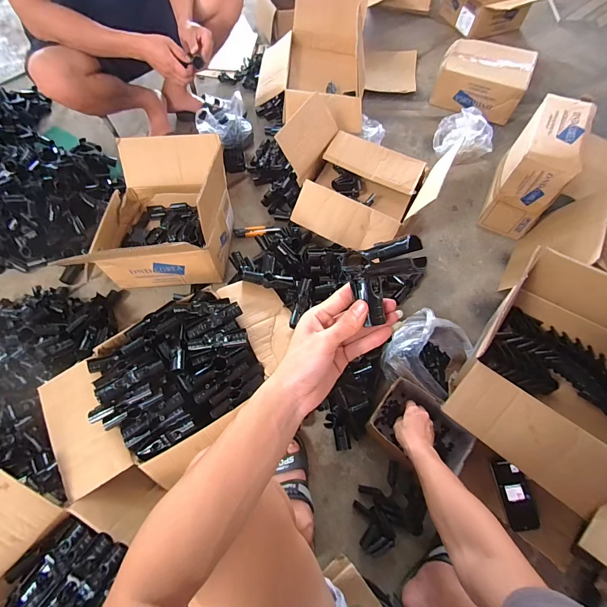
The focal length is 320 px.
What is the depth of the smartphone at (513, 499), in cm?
71.3
